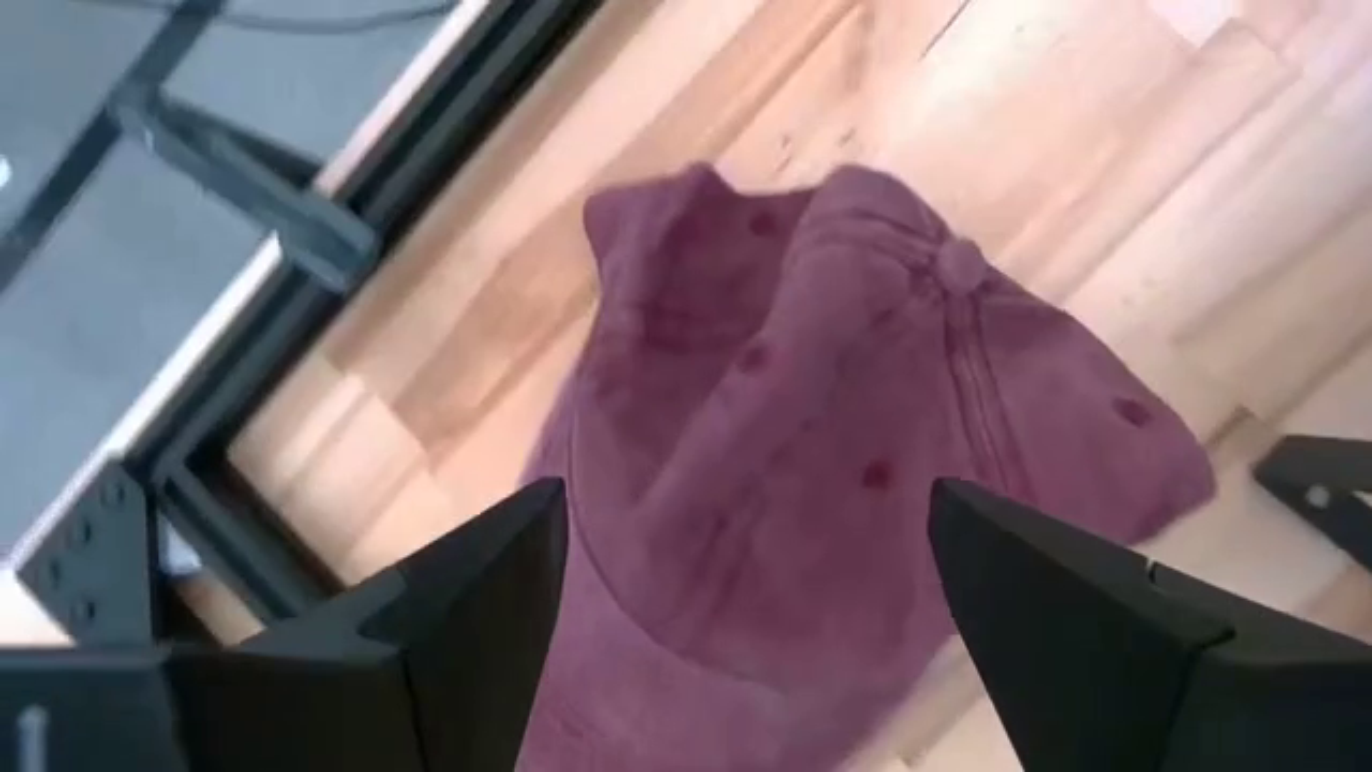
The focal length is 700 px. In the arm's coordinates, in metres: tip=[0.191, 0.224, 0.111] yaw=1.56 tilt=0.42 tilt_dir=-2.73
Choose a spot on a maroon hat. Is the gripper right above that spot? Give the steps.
Maroon hat: pixel (860, 429)
Where the gripper would land: (781, 477)
Gap right in the image ≈ 0.020 m
Gap up in the image ≈ 0.012 m
Image right, in the arm's axes = (cos(yaw), sin(yaw)) = (cos(1.56), sin(1.56)) = (0.011, 1.000)
Image up, in the arm's axes = (-sin(yaw), cos(yaw)) = (-1.000, 0.011)
Move = gap right × image right + gap up × image up = 0.020 × (0.011, 1.000) + 0.012 × (-1.000, 0.011) = (-0.012, 0.020) m
New position = tip + move = (0.191, 0.224) + (-0.012, 0.020) = (0.179, 0.244) m
Distance to move = √((-0.012)² + 0.020²) = 0.023 m
Lined up (within 0.02 m)? 0.023 ≥ 0.02, so no
